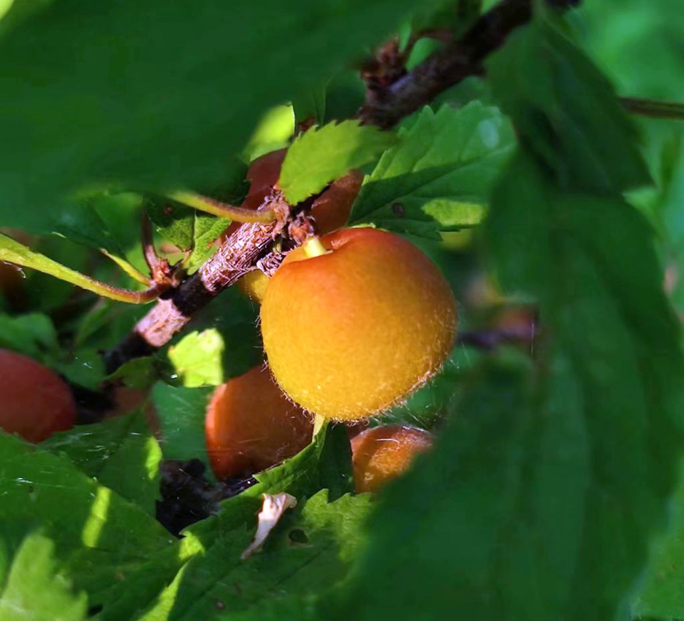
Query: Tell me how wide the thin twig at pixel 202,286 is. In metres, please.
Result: 0.002 m
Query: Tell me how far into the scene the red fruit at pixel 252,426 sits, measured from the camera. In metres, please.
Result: Around 0.103 m.
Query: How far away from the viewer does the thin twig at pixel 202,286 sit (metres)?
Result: That's 0.097 m.
